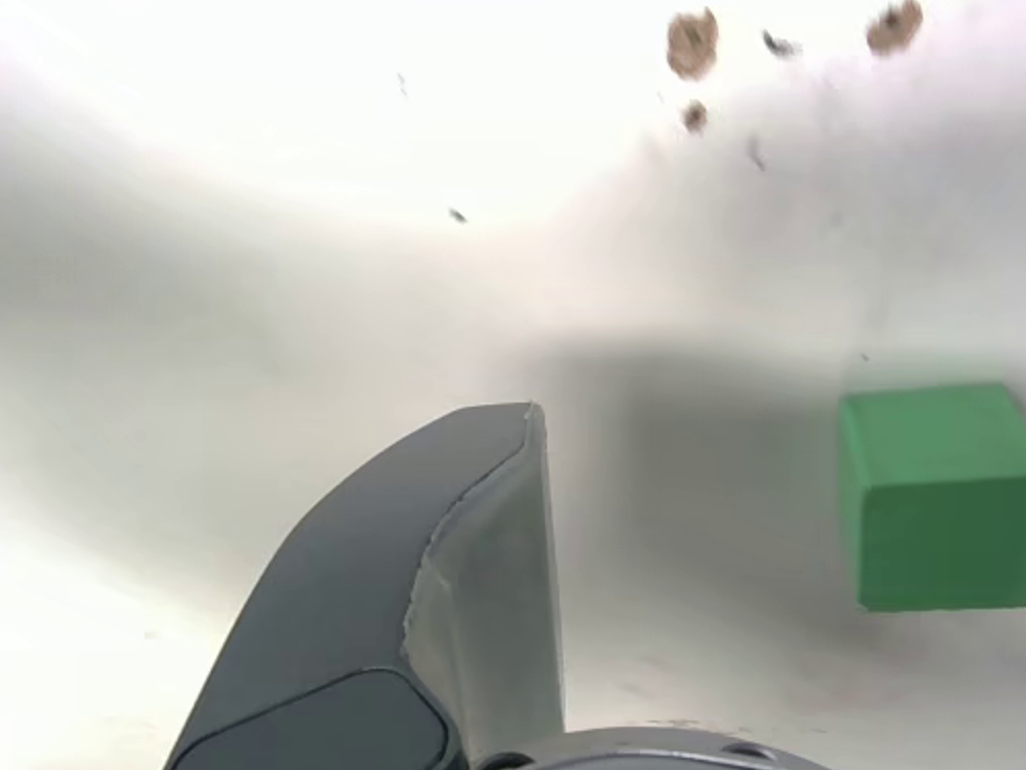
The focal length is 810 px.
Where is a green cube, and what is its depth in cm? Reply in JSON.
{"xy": [946, 475], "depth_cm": 17.4}
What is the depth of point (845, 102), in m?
0.169
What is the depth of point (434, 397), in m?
0.229
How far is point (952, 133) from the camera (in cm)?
16.9
